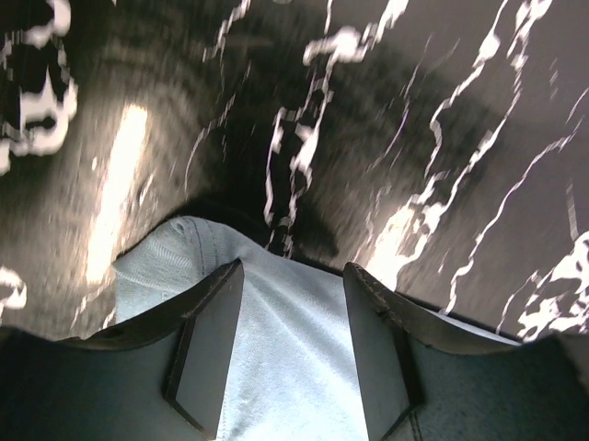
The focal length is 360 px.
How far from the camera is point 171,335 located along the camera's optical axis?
2.88 inches

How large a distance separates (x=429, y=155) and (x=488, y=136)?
2.7cm

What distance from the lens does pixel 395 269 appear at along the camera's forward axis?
16.7 centimetres

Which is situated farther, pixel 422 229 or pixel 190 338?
pixel 422 229

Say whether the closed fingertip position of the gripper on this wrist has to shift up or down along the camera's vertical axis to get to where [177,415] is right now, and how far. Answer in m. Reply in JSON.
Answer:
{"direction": "down", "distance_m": 0.022}

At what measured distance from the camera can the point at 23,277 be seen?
141mm

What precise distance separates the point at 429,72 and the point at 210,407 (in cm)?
13.9

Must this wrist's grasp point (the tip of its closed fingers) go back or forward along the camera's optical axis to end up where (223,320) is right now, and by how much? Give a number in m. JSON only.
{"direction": "back", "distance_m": 0.030}

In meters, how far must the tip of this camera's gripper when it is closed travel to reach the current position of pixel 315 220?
0.023

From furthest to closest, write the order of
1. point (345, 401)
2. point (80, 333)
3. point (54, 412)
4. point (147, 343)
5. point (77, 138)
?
point (345, 401) → point (80, 333) → point (77, 138) → point (147, 343) → point (54, 412)

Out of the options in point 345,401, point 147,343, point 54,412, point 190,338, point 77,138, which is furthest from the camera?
point 345,401

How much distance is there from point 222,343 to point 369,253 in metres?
0.077

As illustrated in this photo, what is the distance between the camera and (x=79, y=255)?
142 mm

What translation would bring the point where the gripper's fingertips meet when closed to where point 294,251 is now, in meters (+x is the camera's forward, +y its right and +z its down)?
(0.006, 0.001, -0.007)

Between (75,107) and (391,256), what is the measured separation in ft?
0.453

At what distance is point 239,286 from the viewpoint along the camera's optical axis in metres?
0.150

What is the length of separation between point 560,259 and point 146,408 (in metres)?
0.200

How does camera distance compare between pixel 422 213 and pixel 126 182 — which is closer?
pixel 126 182

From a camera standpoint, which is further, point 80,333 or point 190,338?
point 80,333

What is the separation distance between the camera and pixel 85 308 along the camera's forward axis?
0.150 m

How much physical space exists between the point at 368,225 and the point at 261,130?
0.061m

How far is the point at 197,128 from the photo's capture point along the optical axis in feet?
0.428

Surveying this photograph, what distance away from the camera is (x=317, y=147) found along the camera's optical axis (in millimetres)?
140

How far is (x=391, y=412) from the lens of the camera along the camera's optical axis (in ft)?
0.267

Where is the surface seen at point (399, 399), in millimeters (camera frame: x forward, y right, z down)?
(75, 22, 37)

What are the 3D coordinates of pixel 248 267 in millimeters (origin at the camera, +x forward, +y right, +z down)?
(151, -20, 18)

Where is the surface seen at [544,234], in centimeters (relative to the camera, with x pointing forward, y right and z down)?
(17.3, 12.1, 0.5)
